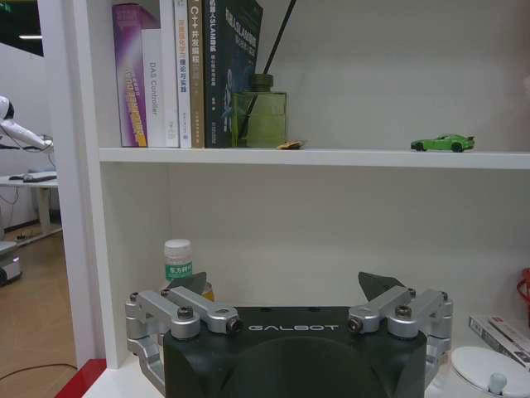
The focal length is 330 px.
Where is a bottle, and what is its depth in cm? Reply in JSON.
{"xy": [258, 123], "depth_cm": 52.9}
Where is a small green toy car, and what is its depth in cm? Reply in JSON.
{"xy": [453, 143], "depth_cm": 45.0}
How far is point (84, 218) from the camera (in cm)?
73.7
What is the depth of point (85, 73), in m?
0.43
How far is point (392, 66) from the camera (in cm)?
60.8
